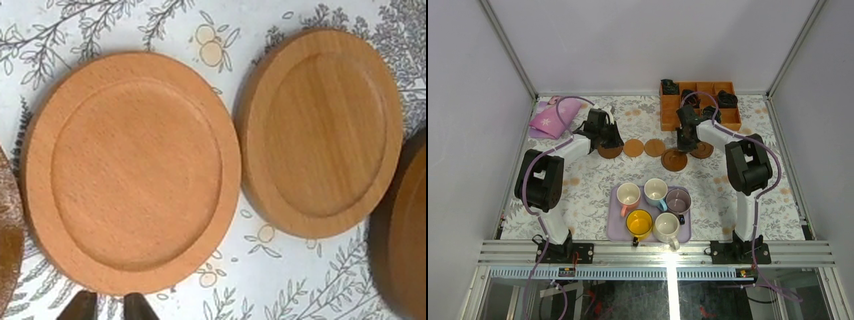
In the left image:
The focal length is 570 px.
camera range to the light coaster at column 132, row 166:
206 mm
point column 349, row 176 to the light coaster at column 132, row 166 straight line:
106 mm
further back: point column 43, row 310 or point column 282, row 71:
point column 282, row 71
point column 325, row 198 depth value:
257 mm
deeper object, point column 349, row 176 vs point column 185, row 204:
point column 349, row 176
